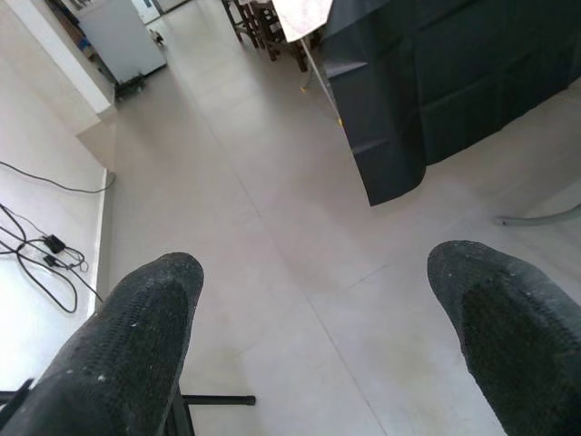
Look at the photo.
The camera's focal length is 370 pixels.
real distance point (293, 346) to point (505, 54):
0.89 meters
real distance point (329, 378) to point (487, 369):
0.89 meters
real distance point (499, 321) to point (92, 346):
0.07 meters
